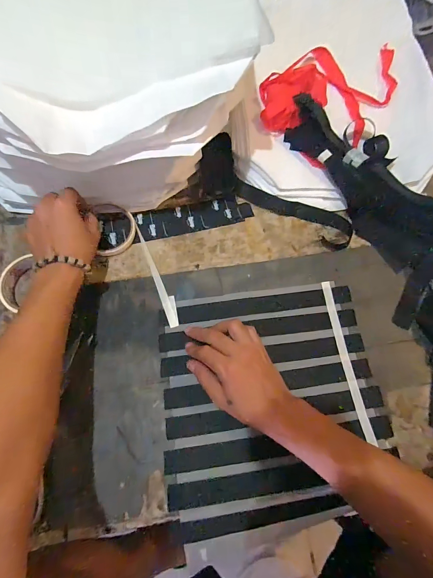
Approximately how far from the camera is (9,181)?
1.417 feet

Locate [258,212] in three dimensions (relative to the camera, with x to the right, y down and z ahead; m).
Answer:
(0.069, -0.125, 0.480)

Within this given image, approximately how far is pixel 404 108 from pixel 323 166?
180 millimetres

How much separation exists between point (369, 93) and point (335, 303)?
384 millimetres

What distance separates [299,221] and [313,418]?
29.6 cm

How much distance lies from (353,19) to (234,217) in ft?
1.528

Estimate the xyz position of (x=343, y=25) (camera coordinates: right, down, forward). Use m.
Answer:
(0.242, -0.502, 0.557)

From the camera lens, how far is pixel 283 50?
1.786 ft

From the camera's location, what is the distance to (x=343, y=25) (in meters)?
0.556

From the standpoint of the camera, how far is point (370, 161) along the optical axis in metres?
0.461

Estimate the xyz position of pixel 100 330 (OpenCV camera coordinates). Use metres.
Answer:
(-0.160, 0.058, 0.403)

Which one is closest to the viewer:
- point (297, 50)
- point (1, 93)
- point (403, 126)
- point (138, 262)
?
point (1, 93)

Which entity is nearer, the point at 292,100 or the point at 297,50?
the point at 292,100

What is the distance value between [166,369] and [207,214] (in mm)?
250

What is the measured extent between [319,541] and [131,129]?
0.880 m

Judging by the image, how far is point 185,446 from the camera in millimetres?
359

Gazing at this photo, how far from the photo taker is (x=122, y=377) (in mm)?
386

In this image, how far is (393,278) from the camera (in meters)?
0.447

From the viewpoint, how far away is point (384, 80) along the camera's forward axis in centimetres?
51.9

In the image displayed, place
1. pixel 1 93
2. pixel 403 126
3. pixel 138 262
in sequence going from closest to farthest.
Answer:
pixel 1 93 → pixel 138 262 → pixel 403 126

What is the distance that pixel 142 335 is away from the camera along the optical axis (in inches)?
15.94

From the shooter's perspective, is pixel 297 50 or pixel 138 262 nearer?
pixel 138 262

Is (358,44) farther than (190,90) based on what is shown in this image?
Yes
